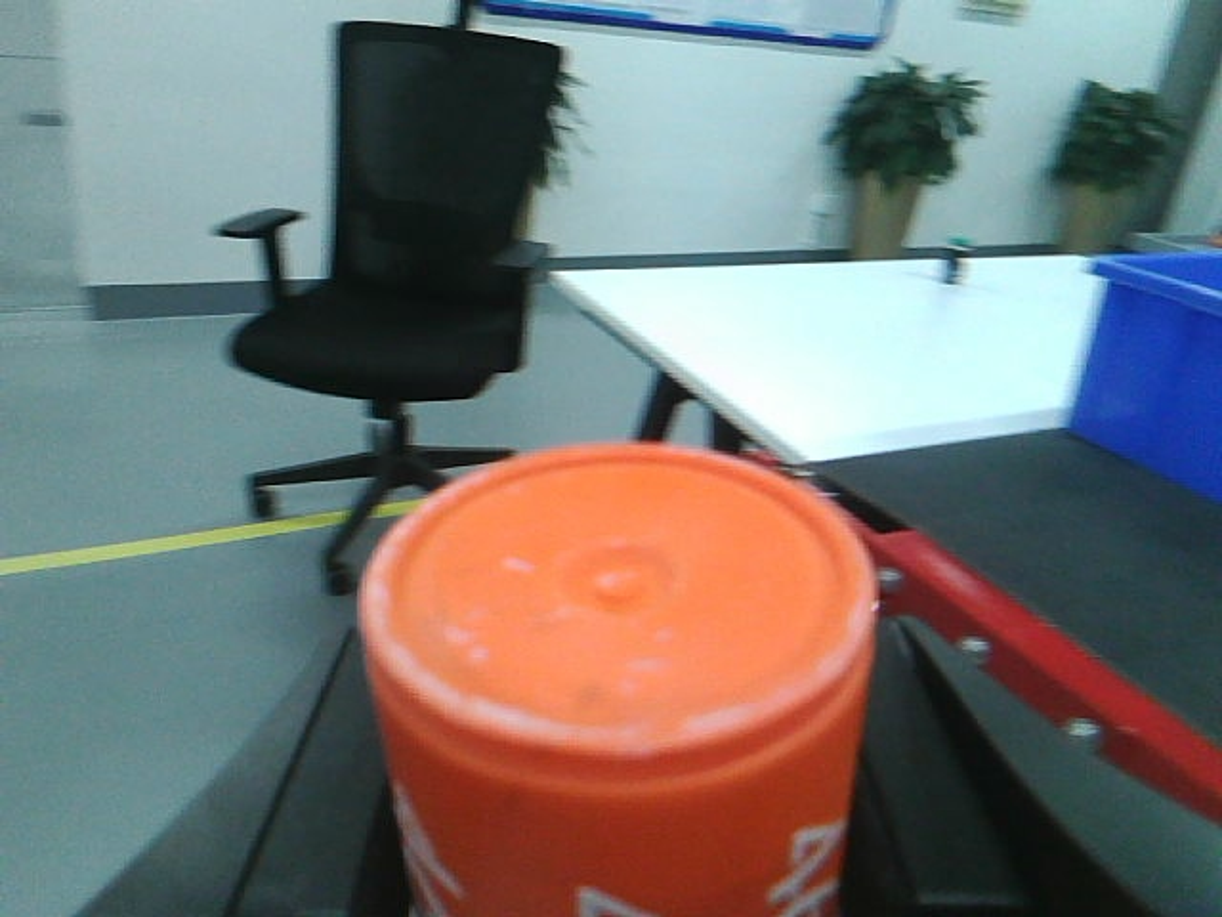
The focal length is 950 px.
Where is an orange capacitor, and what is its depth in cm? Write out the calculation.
Pixel: (621, 633)
Edge pixels: (369, 680), (869, 680)
Apparent span = 869 - 369 = 500 px
Actual span ~ 4.1 cm
Depth = focal length * actual span / apparent span = 950 * 4.1 / 500 = 7.8 cm
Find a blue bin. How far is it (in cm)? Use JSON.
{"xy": [1156, 373], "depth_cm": 86.4}
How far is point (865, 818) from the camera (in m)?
0.080
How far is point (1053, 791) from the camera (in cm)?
7.6
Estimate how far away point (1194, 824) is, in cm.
7.3
